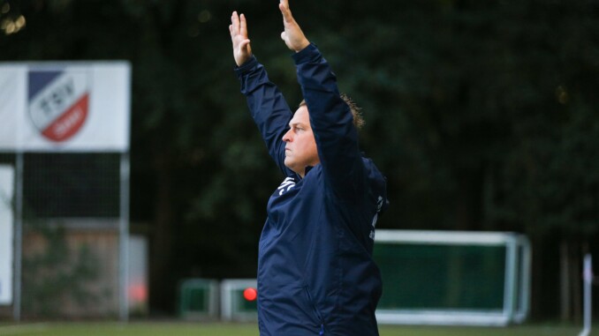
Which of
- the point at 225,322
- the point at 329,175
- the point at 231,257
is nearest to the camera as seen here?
the point at 329,175

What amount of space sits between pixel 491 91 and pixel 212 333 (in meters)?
9.74

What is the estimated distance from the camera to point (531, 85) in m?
21.3

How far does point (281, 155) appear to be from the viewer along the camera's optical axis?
441 centimetres

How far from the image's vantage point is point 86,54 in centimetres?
2178

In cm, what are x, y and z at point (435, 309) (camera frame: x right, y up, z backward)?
(236, -248, -1897)

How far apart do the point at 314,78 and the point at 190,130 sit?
1778cm

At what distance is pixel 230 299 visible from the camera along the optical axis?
19859 mm

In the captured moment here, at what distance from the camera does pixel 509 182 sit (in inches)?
844

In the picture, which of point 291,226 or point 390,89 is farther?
point 390,89

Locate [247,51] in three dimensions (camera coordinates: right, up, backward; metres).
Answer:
(-0.22, 0.49, -4.58)

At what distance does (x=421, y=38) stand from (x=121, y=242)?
7.39 metres

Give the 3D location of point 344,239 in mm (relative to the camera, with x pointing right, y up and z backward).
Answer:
(158, -249, -3781)

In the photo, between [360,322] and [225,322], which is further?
[225,322]

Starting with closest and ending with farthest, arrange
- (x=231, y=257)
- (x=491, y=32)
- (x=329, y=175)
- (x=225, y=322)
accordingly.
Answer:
(x=329, y=175), (x=225, y=322), (x=491, y=32), (x=231, y=257)

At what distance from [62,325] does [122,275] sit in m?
1.91

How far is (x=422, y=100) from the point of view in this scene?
2212 centimetres

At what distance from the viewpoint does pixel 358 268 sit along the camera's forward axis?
150 inches

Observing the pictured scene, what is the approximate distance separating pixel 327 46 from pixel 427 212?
669cm

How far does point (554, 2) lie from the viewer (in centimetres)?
2119

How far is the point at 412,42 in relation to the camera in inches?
830

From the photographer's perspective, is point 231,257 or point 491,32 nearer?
point 491,32

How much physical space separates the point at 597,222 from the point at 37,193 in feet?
33.5
